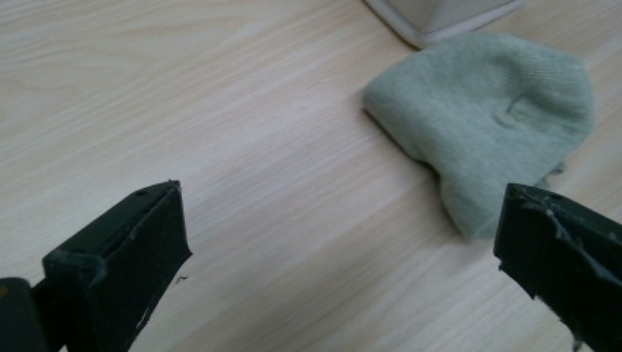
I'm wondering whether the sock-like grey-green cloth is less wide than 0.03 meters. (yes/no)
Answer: no
